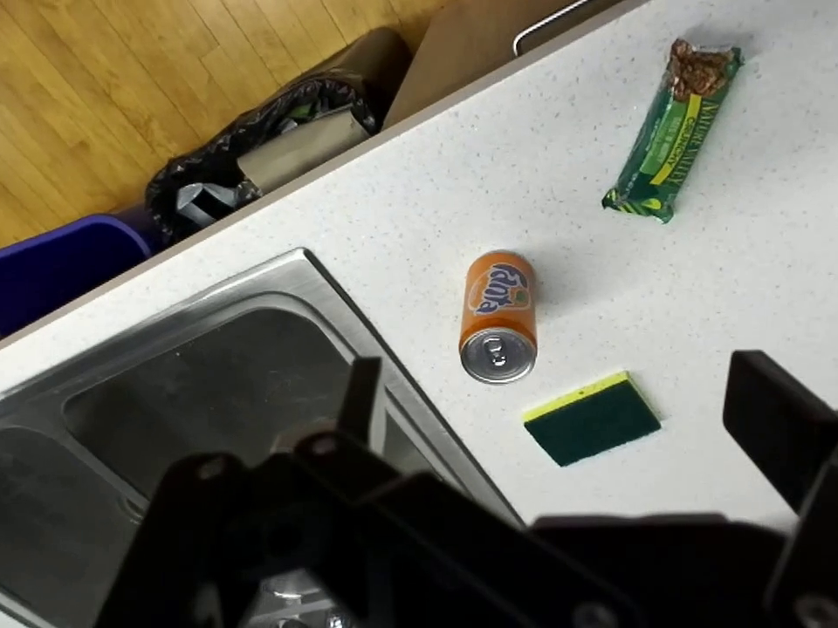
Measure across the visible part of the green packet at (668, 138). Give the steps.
Actual size ~ 12.0 cm
Endpoints: (635, 213), (709, 49)
Size in the image = sqrt((709 - 635)**2 + (213 - 49)**2) = 180 px
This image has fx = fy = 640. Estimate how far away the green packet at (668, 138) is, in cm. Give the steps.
Depth = focal length * actual size / size in the image = 640 * 12.0 / 180 = 42.7 cm
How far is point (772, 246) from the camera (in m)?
0.50
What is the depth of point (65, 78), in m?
1.38
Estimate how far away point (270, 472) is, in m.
0.11
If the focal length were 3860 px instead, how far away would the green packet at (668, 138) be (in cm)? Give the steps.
Depth = focal length * actual size / size in the image = 3860 * 12.0 / 180 = 257.3 cm
